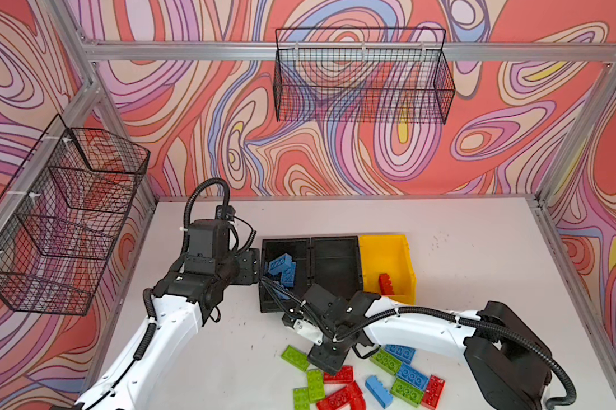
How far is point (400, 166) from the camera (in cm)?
121.3
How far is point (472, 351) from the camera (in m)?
0.499
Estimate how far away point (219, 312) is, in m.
0.681
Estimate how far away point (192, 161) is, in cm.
117.9
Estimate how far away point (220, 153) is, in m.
1.163
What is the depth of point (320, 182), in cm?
124.9
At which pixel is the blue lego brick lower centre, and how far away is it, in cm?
(416, 378), 86.6 cm
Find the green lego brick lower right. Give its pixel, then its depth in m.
(405, 391), 0.851 m
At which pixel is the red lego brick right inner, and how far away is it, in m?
(434, 386), 0.862 m
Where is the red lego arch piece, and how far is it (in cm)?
(351, 394), 84.8 cm
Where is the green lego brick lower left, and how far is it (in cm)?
(302, 394), 85.5 cm
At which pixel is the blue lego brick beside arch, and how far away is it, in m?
(378, 390), 0.846 m
